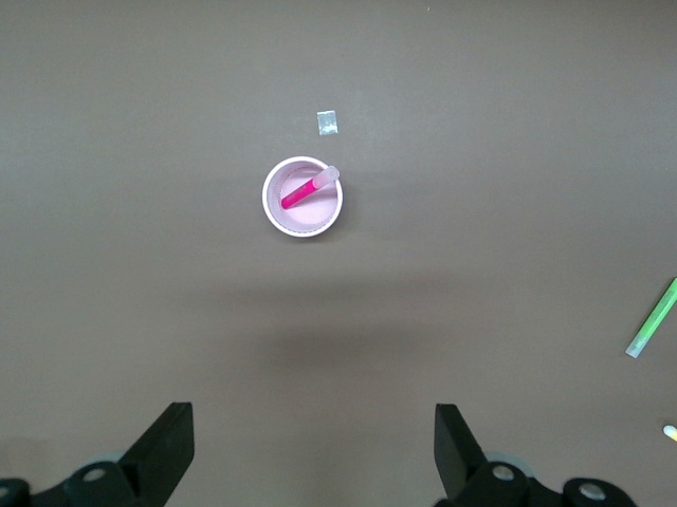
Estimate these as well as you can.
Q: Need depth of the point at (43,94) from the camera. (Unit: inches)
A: It's roughly 21.0 inches from the lens.
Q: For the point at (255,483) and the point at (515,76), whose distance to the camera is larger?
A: The point at (255,483) is further.
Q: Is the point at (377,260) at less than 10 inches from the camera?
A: no
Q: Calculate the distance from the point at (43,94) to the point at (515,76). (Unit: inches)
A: Around 24.4 inches, point to point.
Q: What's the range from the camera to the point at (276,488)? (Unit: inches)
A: Close to 24.7 inches.
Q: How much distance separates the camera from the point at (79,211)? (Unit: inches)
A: 22.0 inches from the camera.
